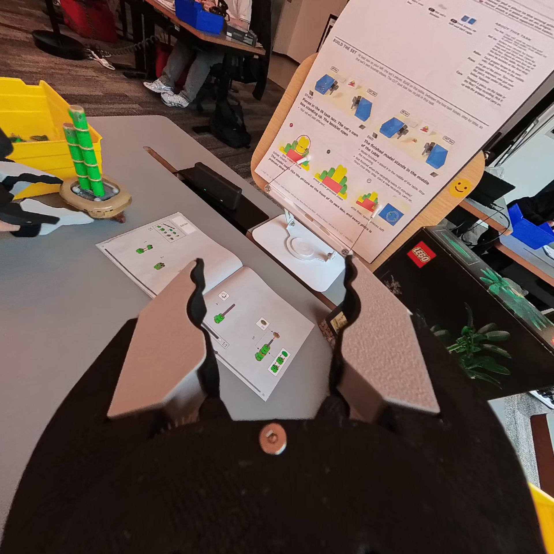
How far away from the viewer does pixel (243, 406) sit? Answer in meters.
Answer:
Seen from the camera, pixel (243, 406) lies at a depth of 0.336 meters.
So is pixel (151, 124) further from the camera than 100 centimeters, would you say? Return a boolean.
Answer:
false
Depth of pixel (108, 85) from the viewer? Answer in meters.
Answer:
Pixel (108, 85) sits 2.181 meters from the camera.
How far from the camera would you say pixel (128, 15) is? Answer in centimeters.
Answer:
From the lens, pixel (128, 15) is about 317.7 centimeters away.
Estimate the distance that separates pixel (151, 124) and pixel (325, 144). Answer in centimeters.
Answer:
The 3D distance between pixel (151, 124) and pixel (325, 144) comes to 60.3 centimeters.
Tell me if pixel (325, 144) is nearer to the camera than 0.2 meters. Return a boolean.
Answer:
false
